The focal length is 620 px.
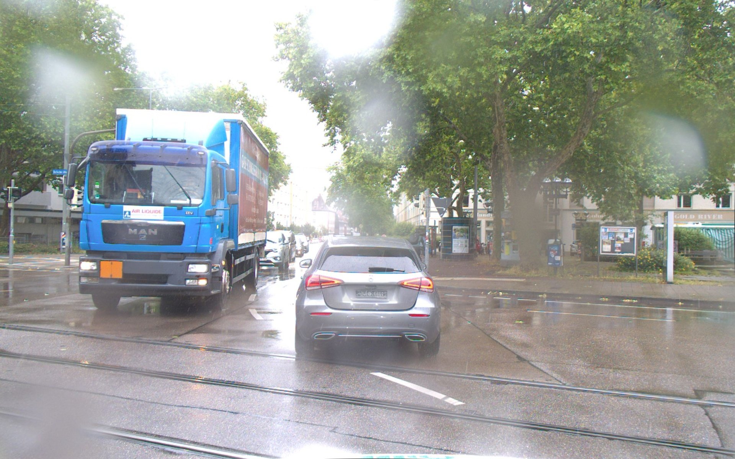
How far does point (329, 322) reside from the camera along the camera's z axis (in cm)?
684

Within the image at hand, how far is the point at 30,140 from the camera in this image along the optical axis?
135ft

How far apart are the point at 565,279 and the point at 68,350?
18693 mm

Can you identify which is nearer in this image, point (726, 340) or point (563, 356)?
point (563, 356)

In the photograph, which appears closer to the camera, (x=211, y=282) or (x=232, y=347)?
(x=232, y=347)

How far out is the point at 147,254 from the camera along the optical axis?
1068 centimetres

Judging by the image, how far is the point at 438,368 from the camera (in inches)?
270

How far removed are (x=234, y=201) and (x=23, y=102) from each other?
143ft

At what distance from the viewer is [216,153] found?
11380mm

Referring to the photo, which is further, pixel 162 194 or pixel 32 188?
pixel 32 188

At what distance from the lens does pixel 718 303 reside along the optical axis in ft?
55.6

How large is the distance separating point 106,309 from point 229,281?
2.25 meters

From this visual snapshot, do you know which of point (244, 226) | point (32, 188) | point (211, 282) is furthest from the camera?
point (32, 188)

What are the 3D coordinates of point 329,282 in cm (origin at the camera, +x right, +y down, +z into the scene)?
(-50, 61, 693)

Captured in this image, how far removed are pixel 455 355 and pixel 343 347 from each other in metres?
1.26

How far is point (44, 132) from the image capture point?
38.0 meters

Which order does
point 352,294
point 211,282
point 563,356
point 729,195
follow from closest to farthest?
1. point 352,294
2. point 563,356
3. point 211,282
4. point 729,195

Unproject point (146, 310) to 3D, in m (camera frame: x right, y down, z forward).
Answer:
(-3.86, 1.37, 10.52)

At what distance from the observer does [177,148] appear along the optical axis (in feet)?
42.8

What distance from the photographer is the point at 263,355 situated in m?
7.18

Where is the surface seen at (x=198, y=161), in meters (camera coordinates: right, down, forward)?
(-3.10, -1.08, 10.94)

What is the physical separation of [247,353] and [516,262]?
25389 millimetres

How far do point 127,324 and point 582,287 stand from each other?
14.3 metres
